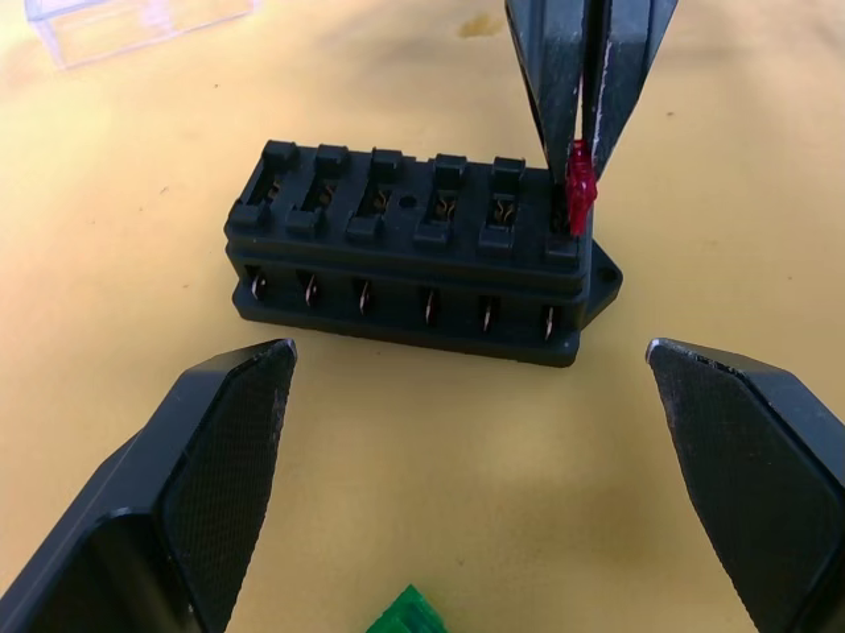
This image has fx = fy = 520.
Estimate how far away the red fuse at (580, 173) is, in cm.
11.5
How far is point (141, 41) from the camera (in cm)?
21.2
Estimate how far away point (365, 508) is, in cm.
10.9
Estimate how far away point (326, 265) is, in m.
0.124
